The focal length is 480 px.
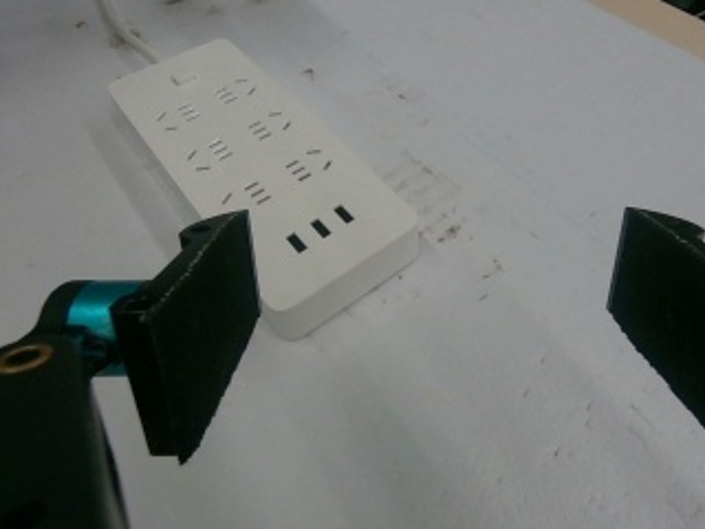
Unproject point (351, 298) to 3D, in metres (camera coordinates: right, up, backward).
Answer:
(0.000, -0.017, -0.238)

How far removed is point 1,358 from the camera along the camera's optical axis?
7.0cm

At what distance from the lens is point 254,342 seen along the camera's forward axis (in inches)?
9.35

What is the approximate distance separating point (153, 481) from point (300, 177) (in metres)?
0.156

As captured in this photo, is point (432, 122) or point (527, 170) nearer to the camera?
point (527, 170)

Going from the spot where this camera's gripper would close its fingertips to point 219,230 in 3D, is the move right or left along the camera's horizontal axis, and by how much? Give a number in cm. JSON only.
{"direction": "left", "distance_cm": 4.6}

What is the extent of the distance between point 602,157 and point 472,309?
142 millimetres

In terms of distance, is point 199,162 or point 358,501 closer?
point 358,501

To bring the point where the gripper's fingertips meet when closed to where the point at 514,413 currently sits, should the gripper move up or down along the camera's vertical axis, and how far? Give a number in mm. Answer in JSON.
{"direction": "down", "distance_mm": 60}

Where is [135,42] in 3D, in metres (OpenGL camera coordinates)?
(-0.166, 0.171, -0.384)

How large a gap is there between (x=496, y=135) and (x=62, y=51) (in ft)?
1.122

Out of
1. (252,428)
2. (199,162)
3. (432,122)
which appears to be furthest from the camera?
(432,122)

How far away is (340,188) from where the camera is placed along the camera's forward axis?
0.250m

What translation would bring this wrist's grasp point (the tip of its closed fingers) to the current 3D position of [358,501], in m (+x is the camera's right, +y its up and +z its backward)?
(-0.017, -0.089, -0.082)

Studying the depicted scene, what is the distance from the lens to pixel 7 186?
313 mm

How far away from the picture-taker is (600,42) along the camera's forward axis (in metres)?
0.357

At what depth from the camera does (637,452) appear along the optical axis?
0.631ft

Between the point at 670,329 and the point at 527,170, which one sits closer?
the point at 670,329

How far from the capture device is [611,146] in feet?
0.963

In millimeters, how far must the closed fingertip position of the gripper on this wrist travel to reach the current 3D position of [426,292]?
136

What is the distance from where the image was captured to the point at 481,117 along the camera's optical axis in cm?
31.7

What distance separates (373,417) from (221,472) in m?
0.067

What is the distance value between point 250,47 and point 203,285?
344 mm

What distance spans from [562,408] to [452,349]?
0.056 metres

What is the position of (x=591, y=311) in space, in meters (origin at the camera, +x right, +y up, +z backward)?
(0.120, -0.024, -0.230)

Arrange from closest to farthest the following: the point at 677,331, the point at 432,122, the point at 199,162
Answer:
the point at 677,331
the point at 199,162
the point at 432,122

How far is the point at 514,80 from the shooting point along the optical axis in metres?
0.337
